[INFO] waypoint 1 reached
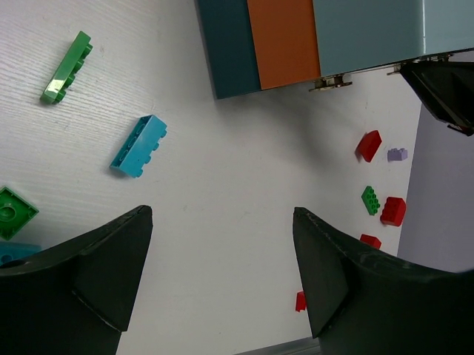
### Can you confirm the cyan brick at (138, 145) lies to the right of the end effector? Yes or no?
No.

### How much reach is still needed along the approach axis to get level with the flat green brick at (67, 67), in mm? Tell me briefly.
The flat green brick at (67, 67) is 148 mm ahead.

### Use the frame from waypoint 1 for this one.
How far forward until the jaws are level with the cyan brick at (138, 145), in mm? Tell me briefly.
Looks like 123 mm.

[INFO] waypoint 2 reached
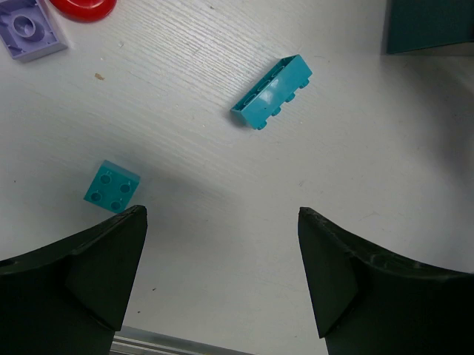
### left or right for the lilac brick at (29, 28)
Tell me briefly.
Left, no doubt.

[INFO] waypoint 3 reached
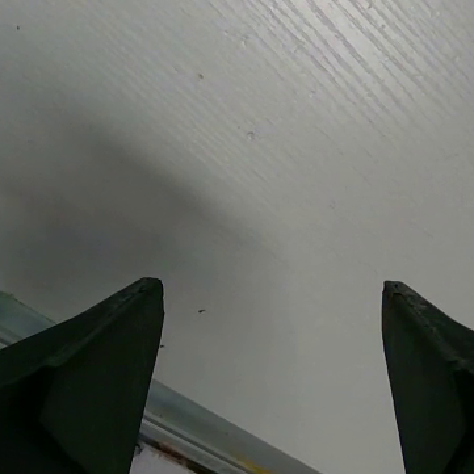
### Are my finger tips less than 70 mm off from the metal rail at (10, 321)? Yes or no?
No.

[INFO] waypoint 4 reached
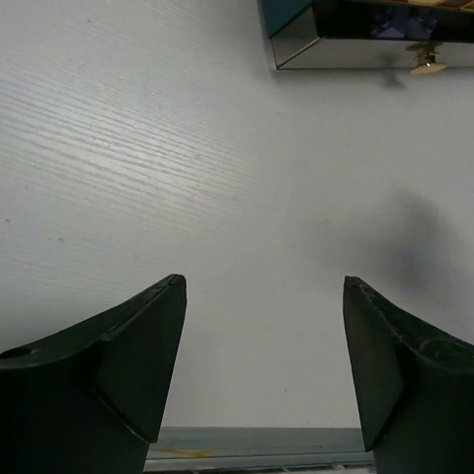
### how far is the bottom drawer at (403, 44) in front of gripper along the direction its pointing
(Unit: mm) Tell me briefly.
Roughly 279 mm ahead of the tips.

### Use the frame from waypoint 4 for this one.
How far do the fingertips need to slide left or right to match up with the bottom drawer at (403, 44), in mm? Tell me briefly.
About 118 mm right, I think.

